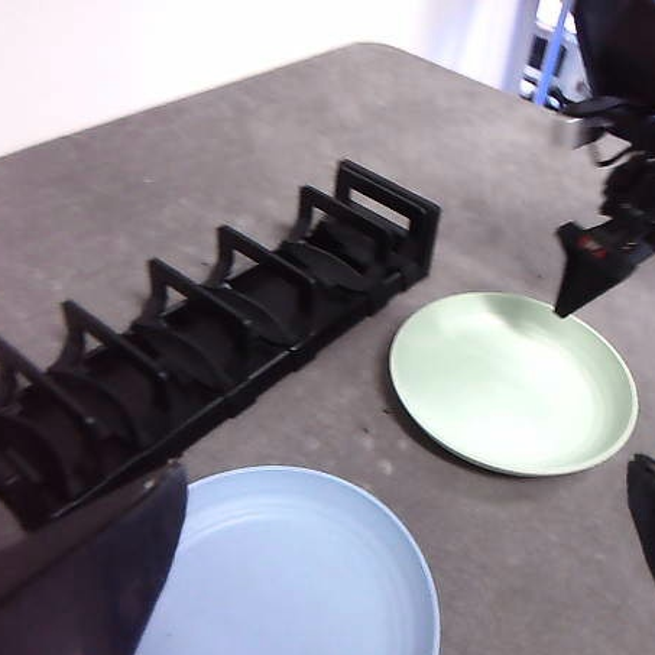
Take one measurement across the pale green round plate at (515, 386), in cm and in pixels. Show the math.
Actual span ≈ 19.9 cm
Edge pixels: (399, 331), (627, 439)
Apparent span = √((627 − 399)² + (439 − 331)²) = 252 px
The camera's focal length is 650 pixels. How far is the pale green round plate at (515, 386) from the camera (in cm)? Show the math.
Depth = focal length × actual span ÷ apparent span = 650 × 19.9 ÷ 252 = 51.3 cm
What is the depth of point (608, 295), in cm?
65.8
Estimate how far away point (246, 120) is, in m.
0.83
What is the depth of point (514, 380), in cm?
55.1
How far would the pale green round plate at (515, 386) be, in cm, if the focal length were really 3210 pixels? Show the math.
Depth = focal length × actual span ÷ apparent span = 3210 × 19.9 ÷ 252 = 253.5 cm
